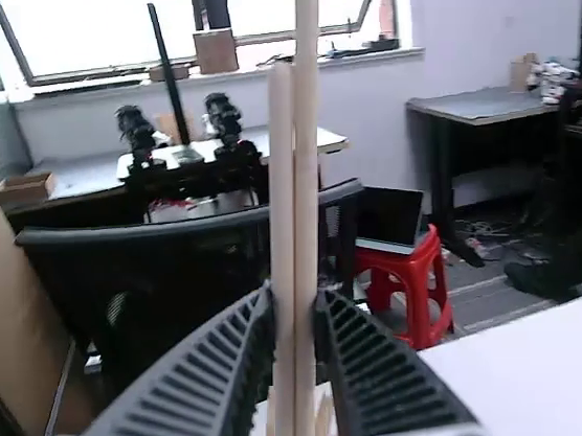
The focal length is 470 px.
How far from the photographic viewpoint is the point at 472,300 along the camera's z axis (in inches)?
81.16

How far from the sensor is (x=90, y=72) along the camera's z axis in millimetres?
2118

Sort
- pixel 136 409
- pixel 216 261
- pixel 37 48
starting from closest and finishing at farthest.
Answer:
pixel 136 409, pixel 216 261, pixel 37 48

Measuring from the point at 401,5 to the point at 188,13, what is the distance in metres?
1.033

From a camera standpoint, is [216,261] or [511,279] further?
[511,279]

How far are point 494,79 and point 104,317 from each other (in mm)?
2445

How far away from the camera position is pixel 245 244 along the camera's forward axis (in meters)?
0.697

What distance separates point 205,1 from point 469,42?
1.364 metres

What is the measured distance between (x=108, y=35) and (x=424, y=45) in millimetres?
1519

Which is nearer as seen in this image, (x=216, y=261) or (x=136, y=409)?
(x=136, y=409)

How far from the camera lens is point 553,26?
98.34 inches

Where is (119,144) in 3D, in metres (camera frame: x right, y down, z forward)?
(-0.781, -0.335, 2.192)

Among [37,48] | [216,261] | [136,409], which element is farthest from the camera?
[37,48]

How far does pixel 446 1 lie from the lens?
2.348 metres

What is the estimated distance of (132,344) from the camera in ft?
2.555

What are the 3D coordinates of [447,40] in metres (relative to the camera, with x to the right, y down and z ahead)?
(0.814, -0.926, 2.418)

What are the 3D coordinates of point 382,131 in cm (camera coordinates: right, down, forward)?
(48.7, -46.2, 248.7)

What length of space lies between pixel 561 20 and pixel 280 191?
2988mm

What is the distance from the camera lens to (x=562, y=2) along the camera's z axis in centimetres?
246.5

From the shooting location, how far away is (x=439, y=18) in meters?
2.370

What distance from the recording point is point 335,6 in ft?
7.447

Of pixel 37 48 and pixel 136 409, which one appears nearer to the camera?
pixel 136 409

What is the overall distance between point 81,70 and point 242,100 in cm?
70.7
